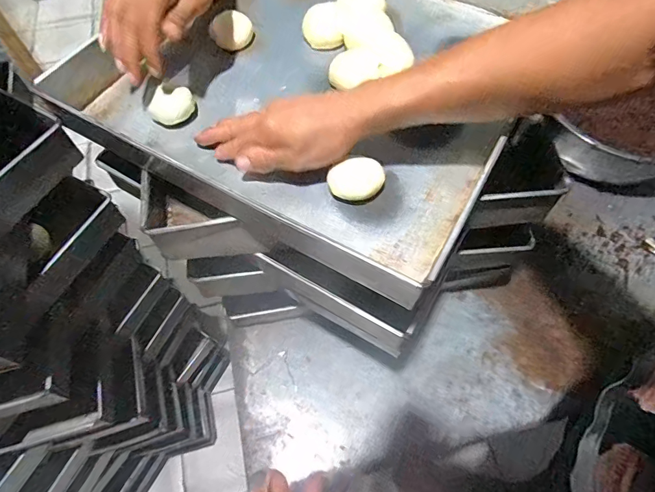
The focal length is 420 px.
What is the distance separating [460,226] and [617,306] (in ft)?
1.658

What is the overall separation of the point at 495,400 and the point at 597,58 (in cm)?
47.8

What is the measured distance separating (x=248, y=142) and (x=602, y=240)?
66.3 centimetres

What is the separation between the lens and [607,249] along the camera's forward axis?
0.731m

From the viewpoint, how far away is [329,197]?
423 mm

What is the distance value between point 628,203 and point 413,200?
23.22 inches

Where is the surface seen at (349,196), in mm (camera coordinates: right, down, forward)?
(22, -49, 415)

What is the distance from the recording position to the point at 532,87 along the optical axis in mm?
332

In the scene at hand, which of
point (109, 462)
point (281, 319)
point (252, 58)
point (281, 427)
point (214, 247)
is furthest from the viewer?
point (109, 462)

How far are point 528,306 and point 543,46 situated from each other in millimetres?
471

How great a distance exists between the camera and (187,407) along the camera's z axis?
3.379ft

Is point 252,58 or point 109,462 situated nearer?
point 252,58

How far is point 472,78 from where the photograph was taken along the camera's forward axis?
338mm

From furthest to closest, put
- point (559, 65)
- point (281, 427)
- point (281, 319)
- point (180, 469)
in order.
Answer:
point (180, 469) > point (281, 319) > point (281, 427) > point (559, 65)

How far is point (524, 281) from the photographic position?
0.697 metres

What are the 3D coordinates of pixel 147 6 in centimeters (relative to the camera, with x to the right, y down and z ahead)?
(-17.1, -22.7, 39.4)

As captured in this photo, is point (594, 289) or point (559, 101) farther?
point (594, 289)

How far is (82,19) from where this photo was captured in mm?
2131

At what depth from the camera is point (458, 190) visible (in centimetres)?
42.6

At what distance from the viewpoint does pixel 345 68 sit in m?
0.498

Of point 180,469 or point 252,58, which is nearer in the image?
point 252,58

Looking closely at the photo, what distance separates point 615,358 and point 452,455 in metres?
0.290

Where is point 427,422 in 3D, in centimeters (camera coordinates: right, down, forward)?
(14.2, 25.1, 59.4)
